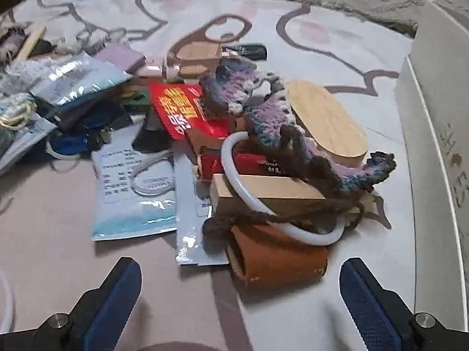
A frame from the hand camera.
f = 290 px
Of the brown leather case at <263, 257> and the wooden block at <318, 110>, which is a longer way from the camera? The wooden block is deeper.
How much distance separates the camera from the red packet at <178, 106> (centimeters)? 18.9 centimeters from the camera.
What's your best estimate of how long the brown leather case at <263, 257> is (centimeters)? It's about 4.8 centimeters long.
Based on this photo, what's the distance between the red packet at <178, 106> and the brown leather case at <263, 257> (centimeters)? About 12.0 centimeters.
